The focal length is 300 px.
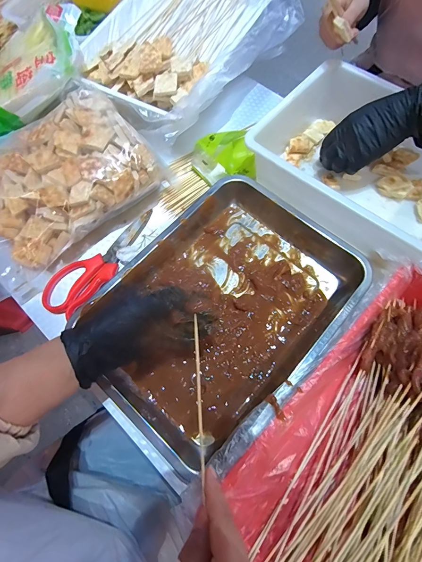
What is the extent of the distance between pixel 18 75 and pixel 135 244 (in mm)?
367

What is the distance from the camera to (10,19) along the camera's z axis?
0.624 meters

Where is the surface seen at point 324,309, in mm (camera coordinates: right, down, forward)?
(161, 40, 420)

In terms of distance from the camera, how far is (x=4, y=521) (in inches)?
9.10

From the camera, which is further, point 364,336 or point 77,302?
point 77,302

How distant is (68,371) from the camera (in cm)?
28.7

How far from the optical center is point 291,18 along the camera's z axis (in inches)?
24.13

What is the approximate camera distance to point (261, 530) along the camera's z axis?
0.310m

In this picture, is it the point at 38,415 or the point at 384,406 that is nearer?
the point at 38,415

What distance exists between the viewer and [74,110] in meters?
0.447

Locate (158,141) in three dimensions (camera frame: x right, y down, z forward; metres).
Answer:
(-0.085, -0.226, 0.484)

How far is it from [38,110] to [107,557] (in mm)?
645

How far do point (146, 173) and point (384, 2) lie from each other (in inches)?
22.31

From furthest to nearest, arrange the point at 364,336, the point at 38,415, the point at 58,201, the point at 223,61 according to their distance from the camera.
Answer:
the point at 223,61 → the point at 58,201 → the point at 364,336 → the point at 38,415

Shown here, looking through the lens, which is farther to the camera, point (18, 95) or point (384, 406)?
point (18, 95)

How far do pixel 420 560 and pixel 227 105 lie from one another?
0.703 metres

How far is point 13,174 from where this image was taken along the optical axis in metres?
0.441

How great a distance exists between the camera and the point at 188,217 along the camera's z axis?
43.9 centimetres

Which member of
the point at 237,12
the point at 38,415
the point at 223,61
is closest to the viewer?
the point at 38,415

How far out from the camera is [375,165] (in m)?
0.514

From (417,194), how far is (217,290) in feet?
1.212

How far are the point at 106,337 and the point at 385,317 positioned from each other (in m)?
0.334

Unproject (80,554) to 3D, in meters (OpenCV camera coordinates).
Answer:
(-0.097, 0.204, 0.223)
